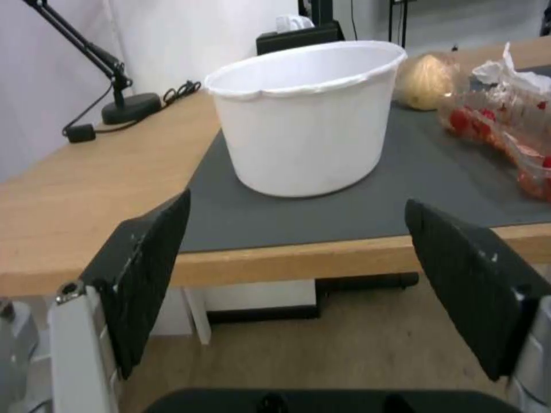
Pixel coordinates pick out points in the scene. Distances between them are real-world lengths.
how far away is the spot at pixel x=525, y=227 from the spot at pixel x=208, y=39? 78.9 cm
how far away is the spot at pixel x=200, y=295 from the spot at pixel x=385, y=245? 97.6 cm
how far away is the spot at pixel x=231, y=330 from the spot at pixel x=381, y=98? 105.6 cm
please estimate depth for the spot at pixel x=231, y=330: 117.1 cm
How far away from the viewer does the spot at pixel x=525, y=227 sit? 22.0 cm
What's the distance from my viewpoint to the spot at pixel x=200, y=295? 109.7 cm
